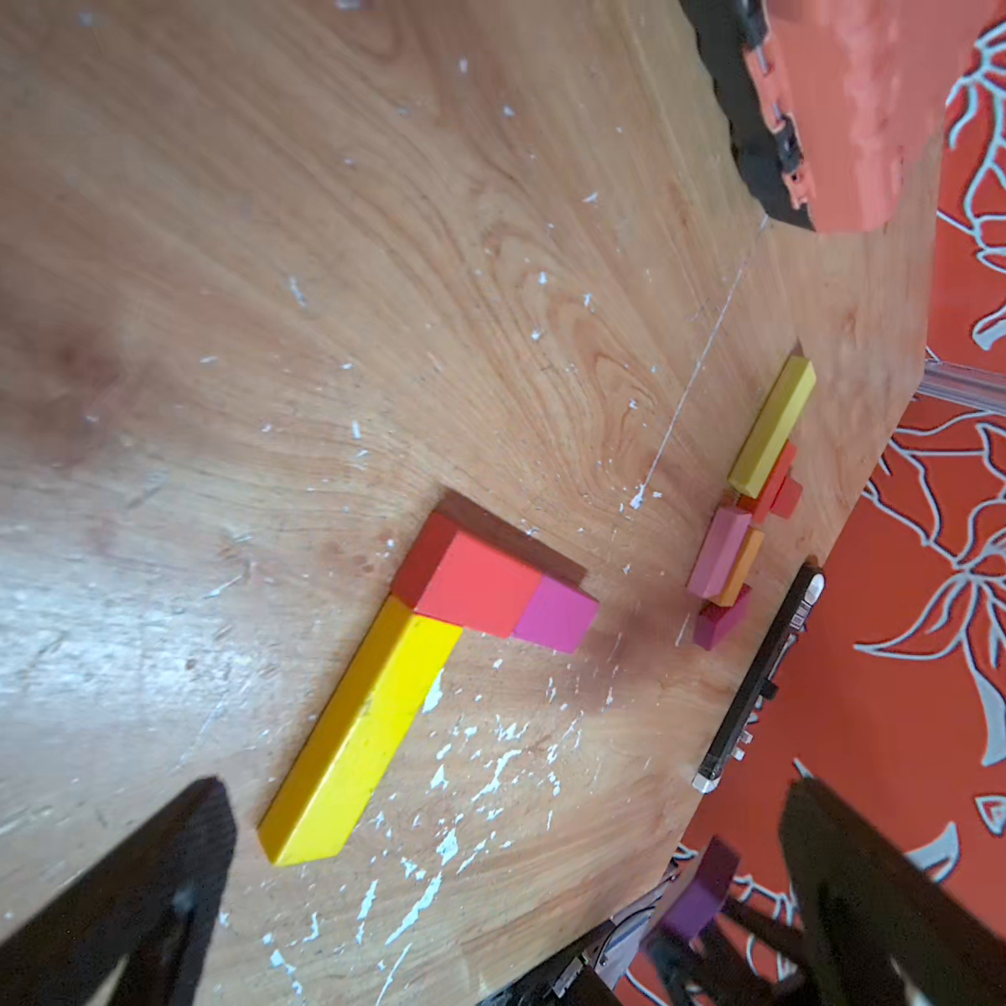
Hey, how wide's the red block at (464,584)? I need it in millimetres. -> ~30 millimetres
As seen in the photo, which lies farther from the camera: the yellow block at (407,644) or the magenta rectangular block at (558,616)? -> The magenta rectangular block
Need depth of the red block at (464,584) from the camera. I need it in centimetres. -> ~19.8 centimetres
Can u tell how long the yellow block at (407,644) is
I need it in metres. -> ~0.090 metres
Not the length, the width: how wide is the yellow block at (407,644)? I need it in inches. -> ~1.2 inches
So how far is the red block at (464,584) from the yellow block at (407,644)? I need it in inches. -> ~1.1 inches
